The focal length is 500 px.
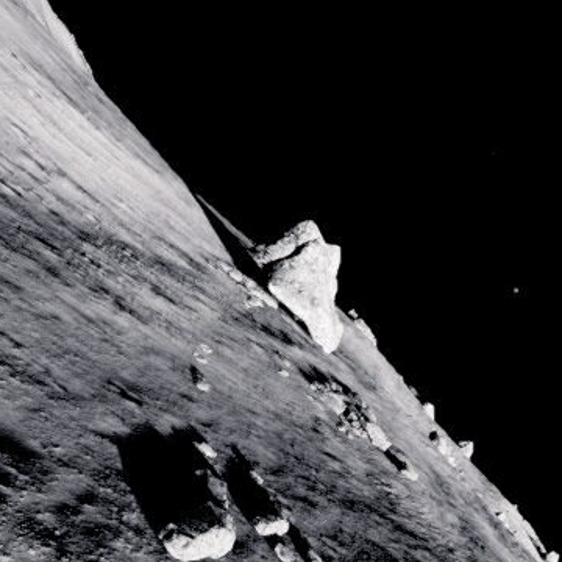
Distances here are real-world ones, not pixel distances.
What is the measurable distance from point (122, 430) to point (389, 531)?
9.48m

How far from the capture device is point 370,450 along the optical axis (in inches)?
824

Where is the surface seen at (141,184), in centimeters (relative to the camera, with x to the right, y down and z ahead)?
(-882, -602, 3148)

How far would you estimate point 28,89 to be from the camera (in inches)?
1083

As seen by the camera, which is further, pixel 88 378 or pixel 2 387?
pixel 88 378

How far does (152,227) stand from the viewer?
2627 cm

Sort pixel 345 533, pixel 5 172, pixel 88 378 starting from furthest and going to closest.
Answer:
pixel 5 172
pixel 345 533
pixel 88 378

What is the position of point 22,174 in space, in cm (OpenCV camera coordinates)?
(-983, -405, 1899)

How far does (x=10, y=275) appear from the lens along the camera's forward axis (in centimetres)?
1228

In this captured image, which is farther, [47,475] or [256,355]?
[256,355]

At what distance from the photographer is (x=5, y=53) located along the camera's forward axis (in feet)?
93.8

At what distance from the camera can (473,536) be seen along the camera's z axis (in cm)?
2152

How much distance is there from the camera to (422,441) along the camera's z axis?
35644 millimetres

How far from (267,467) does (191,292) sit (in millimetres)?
10790

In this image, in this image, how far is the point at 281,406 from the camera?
18251 millimetres

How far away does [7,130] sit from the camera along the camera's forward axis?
2125 centimetres

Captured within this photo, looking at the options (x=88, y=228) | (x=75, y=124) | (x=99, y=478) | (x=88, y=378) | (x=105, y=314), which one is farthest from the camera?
(x=75, y=124)

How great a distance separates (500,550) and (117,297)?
2266 cm

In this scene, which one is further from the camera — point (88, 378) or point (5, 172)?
point (5, 172)

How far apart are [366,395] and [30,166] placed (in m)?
22.6

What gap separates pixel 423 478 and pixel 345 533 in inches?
479

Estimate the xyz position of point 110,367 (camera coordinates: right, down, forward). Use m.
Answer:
(-4.12, 2.09, 11.97)

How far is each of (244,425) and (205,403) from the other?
4.63 ft
